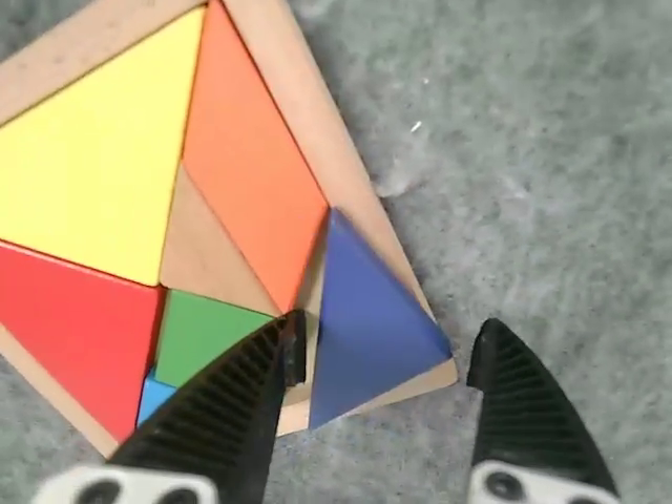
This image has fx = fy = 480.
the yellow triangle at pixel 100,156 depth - 12.3 centimeters.
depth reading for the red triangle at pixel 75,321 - 14.4 centimeters.
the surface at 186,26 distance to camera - 10.9 centimeters.
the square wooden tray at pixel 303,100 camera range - 11.7 centimeters.
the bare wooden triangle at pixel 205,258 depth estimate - 13.5 centimeters.
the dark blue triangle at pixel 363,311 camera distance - 12.8 centimeters.
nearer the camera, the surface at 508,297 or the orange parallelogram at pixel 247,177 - The orange parallelogram at pixel 247,177.
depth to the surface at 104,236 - 13.2 centimeters.
